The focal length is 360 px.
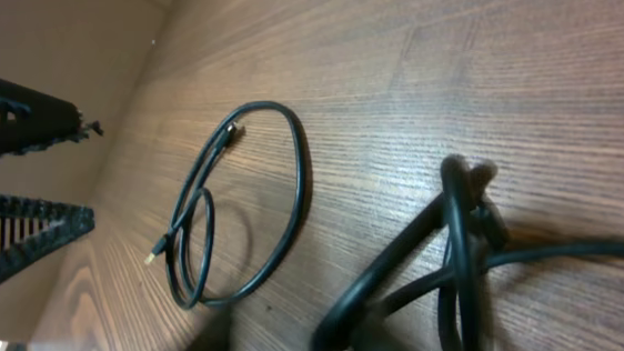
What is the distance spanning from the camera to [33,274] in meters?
0.618

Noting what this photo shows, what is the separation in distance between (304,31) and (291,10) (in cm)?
4.2

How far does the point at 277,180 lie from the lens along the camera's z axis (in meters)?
0.242

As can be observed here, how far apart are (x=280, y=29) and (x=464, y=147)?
0.217 m

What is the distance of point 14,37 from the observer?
55.4cm

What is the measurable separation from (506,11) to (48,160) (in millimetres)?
702

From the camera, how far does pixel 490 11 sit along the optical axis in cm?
16.7

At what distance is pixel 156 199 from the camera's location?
15.51 inches

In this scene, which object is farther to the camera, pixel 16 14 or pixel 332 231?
pixel 16 14

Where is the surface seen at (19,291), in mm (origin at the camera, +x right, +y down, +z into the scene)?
(-518, 205, 608)

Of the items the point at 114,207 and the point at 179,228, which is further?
the point at 114,207

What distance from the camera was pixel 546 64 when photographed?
0.463 feet

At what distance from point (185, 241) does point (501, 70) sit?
0.864 feet

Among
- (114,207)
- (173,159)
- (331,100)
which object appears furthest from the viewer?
(114,207)

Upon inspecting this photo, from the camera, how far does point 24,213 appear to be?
20.1 cm

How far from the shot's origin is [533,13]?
15.2 cm

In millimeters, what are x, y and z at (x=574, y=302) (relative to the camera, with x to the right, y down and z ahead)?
(80, 39, 111)
